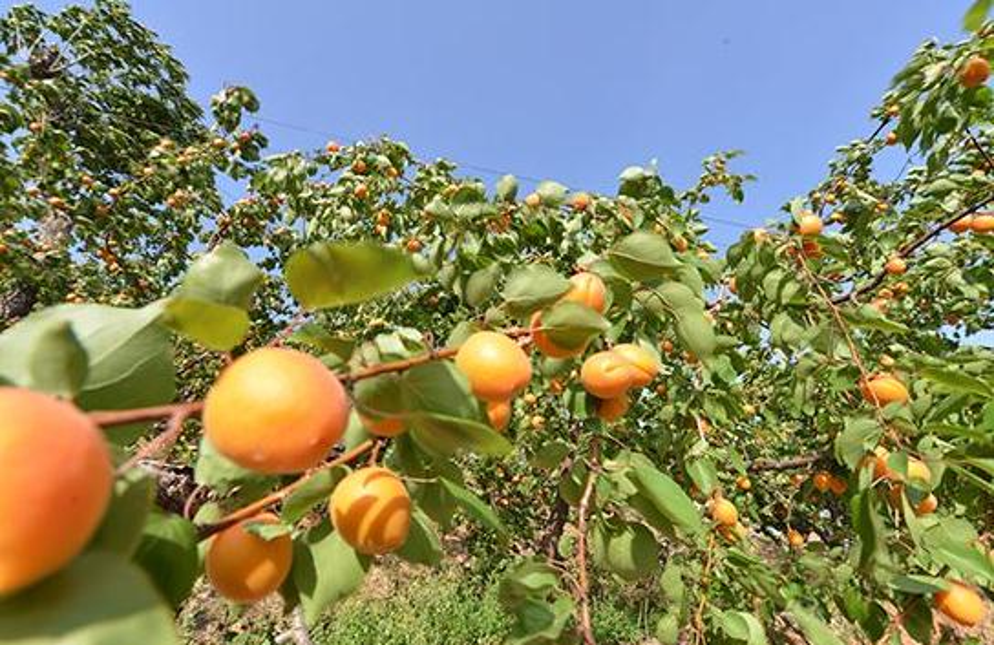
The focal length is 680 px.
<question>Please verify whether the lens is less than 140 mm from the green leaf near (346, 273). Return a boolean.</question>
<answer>False</answer>
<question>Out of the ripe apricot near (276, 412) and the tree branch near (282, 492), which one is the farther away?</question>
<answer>The tree branch.</answer>
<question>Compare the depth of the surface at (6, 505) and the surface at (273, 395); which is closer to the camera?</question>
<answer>The surface at (6, 505).</answer>
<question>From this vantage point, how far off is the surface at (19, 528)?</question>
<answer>About 157 mm.</answer>
